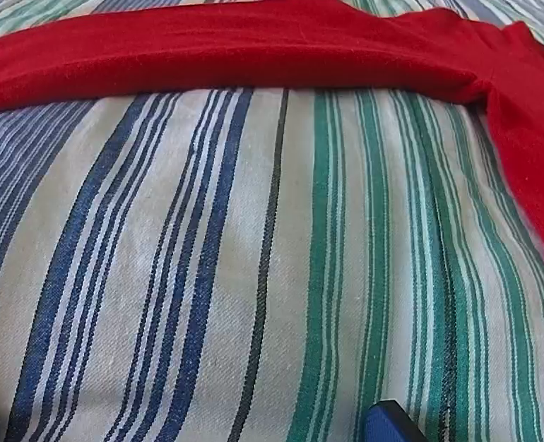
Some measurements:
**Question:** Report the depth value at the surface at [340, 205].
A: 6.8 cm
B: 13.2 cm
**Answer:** B

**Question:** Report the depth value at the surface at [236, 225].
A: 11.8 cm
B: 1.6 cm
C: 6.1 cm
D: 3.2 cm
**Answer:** A

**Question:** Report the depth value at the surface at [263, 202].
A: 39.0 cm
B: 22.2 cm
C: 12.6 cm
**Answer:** C

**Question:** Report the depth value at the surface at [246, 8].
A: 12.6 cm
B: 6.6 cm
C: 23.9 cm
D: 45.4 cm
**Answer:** C

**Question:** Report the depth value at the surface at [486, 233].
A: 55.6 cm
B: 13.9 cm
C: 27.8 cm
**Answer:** B

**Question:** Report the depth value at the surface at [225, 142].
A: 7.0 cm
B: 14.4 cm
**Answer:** B

